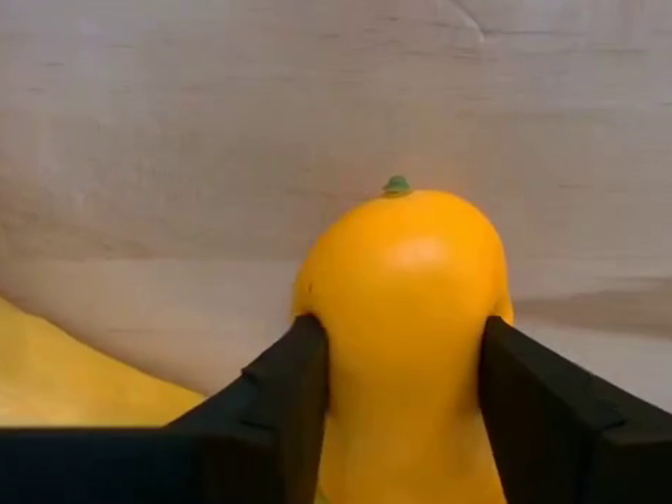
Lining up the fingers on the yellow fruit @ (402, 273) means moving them 0cm to the left and 2cm up.
